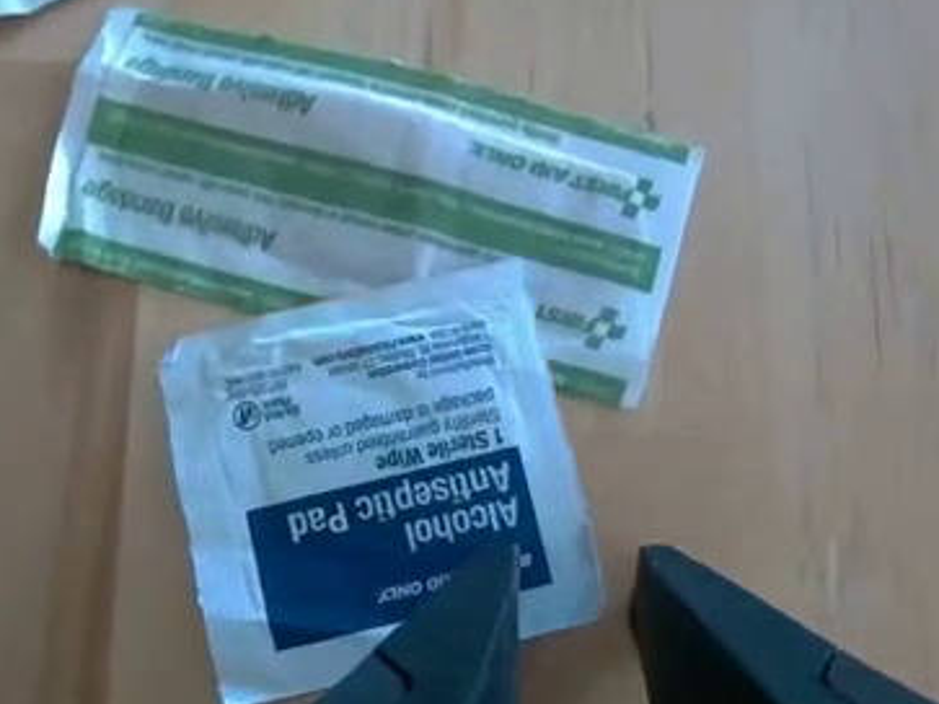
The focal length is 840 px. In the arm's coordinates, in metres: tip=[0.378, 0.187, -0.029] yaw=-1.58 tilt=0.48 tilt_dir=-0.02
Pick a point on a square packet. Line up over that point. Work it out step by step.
Square packet: pixel (376, 459)
Spot straight below the gripper: (592, 576)
Error right in the picture ≈ -0.024 m
Error up in the picture ≈ 0.013 m
Picture right, in the arm's axes = (cos(yaw), sin(yaw)) = (cos(-1.58), sin(-1.58)) = (-0.009, -1.000)
Picture up, in the arm's axes = (-sin(yaw), cos(yaw)) = (1.000, -0.009)
Move = error right × picture right + error up × picture up = -0.024 × (-0.009, -1.000) + 0.013 × (1.000, -0.009) = (0.013, 0.024) m
New position = tip + move = (0.378, 0.187) + (0.013, 0.024) = (0.391, 0.211) m
Length of the move = √(0.013² + 0.024²) = 0.027 m
Lined up already (within 0.02 m)? 0.027 ≥ 0.02, so no
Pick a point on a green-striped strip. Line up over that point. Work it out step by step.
Green-striped strip: pixel (334, 182)
Spot straight below the gripper: (592, 576)
Error right in the picture ≈ -0.029 m
Error up in the picture ≈ 0.042 m
Picture right, in the arm's axes = (cos(yaw), sin(yaw)) = (cos(-1.58), sin(-1.58)) = (-0.009, -1.000)
Picture up, in the arm's axes = (-sin(yaw), cos(yaw)) = (1.000, -0.009)
Move = error right × picture right + error up × picture up = -0.029 × (-0.009, -1.000) + 0.042 × (1.000, -0.009) = (0.042, 0.029) m
New position = tip + move = (0.378, 0.187) + (0.042, 0.029) = (0.420, 0.216) m
Length of the move = √(0.042² + 0.029²) = 0.051 m
Lined up already (within 0.02 m)? 0.051 ≥ 0.02, so no
